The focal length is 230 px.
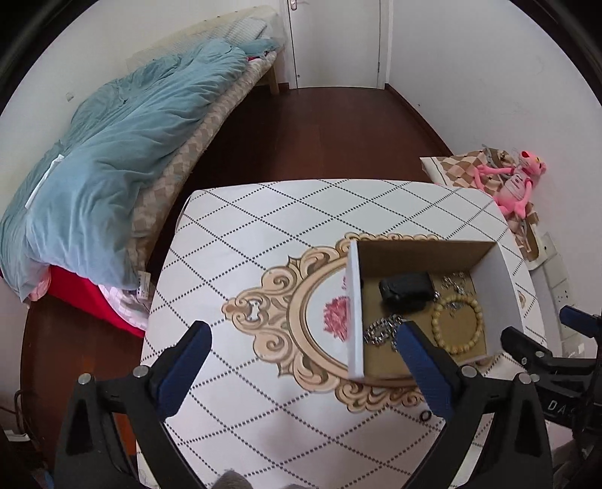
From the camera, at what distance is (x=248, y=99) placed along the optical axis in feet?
5.769

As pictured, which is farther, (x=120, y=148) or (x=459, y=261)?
(x=120, y=148)

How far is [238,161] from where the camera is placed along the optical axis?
1.174 meters

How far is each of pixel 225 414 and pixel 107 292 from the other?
1.063 feet

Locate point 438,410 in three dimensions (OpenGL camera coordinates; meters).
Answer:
(0.049, -0.056, -0.059)

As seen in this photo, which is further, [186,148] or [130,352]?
[130,352]

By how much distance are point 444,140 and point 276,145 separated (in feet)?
3.326

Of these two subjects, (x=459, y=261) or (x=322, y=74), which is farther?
(x=322, y=74)

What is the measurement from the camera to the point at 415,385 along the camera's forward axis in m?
0.194

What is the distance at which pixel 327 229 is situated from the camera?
1.010ft

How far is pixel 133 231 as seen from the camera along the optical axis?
1.176ft

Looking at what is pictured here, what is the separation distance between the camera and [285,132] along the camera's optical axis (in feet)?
4.307

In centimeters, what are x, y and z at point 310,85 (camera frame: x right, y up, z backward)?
(7.3, 167.8, -181.8)

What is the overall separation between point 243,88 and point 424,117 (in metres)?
1.203

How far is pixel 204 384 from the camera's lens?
0.210 meters

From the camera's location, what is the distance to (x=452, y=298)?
232 millimetres

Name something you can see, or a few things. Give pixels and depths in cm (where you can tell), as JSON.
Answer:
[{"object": "black band", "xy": [406, 290]}, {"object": "beaded bracelet", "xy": [457, 324]}, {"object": "silver chain", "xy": [382, 331]}, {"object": "small dark ring", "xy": [425, 416]}, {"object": "open cardboard box", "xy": [354, 301], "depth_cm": 17.8}]

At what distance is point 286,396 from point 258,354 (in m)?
0.054
